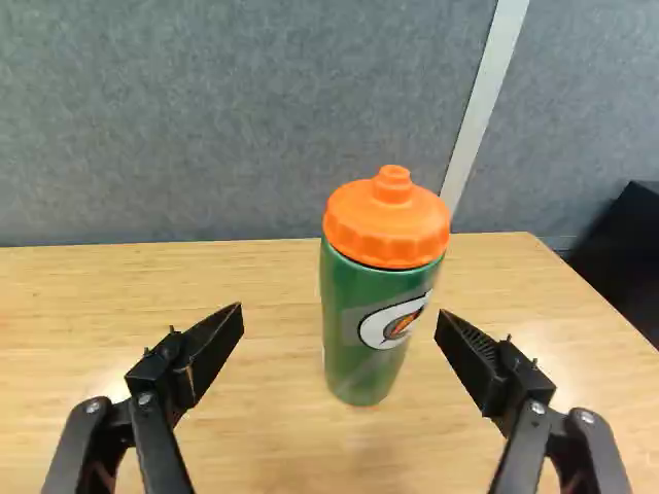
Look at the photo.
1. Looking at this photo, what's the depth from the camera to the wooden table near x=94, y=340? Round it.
It's about 28 cm away.
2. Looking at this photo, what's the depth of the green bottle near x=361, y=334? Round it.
It's about 15 cm away.
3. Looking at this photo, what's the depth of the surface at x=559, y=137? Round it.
It's about 40 cm away.
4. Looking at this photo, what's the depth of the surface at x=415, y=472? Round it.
It's about 20 cm away.
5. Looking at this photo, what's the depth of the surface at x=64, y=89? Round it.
It's about 29 cm away.
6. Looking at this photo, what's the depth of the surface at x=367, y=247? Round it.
It's about 12 cm away.
